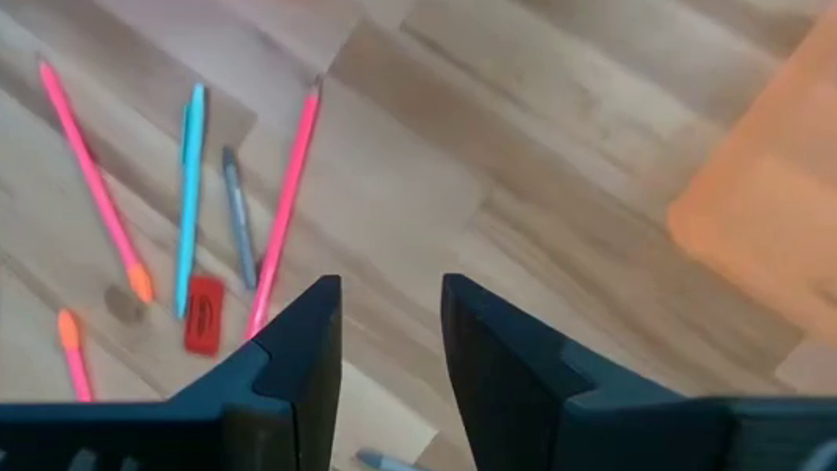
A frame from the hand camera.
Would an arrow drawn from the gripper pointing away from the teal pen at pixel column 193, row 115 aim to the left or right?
right
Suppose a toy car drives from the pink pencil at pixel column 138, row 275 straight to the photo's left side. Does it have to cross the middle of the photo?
no
